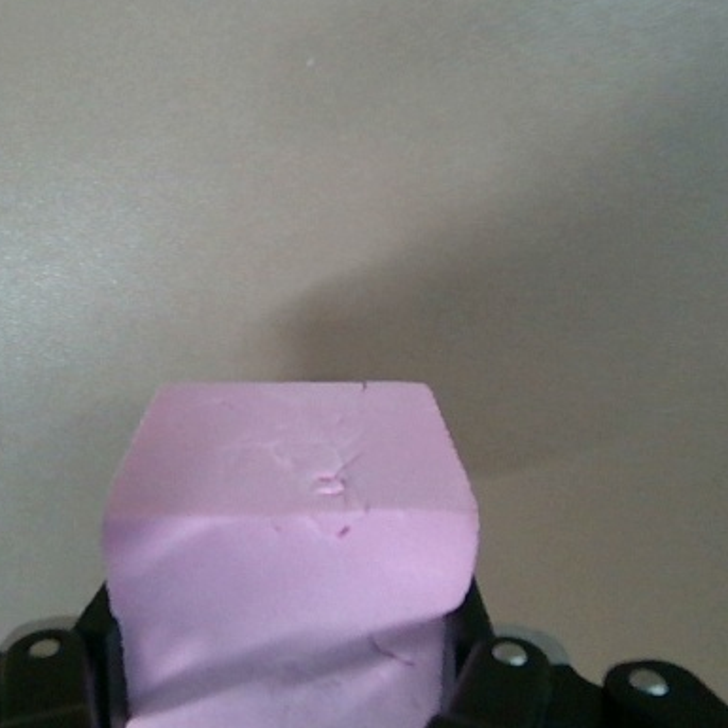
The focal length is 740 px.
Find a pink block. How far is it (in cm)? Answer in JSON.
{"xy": [292, 522], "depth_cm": 12.3}
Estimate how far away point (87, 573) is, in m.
0.24
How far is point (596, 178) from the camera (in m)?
0.22
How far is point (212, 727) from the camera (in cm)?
13.2
